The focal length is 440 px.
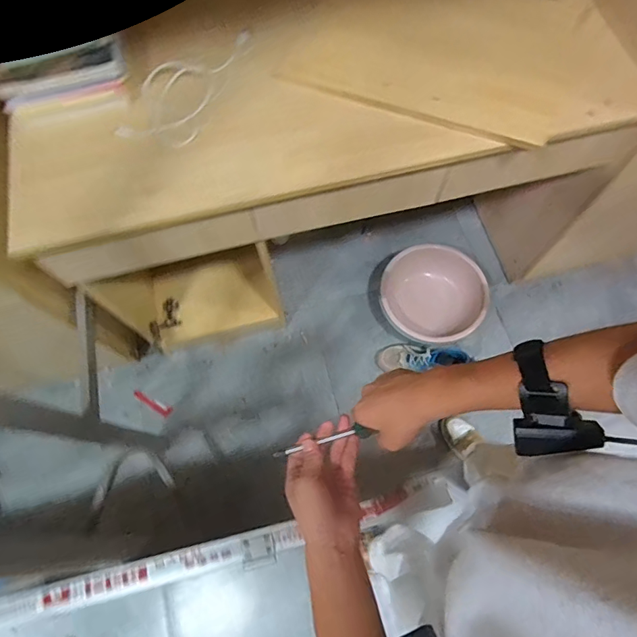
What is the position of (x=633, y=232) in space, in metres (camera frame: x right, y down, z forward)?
(1.202, -0.328, 1.683)

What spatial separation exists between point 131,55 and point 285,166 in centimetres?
35.1

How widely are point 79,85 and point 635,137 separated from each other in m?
1.012

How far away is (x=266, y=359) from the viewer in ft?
4.638

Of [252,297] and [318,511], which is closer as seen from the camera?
[318,511]

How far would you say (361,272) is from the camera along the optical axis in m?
1.479

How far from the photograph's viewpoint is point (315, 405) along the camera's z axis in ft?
4.542

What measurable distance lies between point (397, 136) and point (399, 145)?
16 mm

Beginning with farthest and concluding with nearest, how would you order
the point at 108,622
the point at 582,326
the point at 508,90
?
1. the point at 582,326
2. the point at 108,622
3. the point at 508,90

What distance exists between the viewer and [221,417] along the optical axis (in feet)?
4.387

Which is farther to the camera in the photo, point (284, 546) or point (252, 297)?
point (252, 297)

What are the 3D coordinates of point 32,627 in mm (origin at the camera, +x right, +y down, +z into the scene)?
(-757, 817, 1164)

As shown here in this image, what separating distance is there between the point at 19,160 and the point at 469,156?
0.794 m

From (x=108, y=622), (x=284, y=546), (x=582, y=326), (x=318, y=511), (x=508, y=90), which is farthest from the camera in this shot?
(x=582, y=326)

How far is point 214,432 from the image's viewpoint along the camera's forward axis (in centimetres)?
132.7

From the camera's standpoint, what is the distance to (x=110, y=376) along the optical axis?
1.370 meters

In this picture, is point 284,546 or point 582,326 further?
point 582,326

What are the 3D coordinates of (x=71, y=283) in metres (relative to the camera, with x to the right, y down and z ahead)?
(-0.493, -0.071, 0.881)

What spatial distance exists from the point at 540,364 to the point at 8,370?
113.3 centimetres

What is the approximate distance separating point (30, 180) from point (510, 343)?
50.52 inches

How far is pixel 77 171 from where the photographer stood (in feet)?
2.511

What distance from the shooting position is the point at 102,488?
108.3cm

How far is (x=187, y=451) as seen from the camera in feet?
4.359
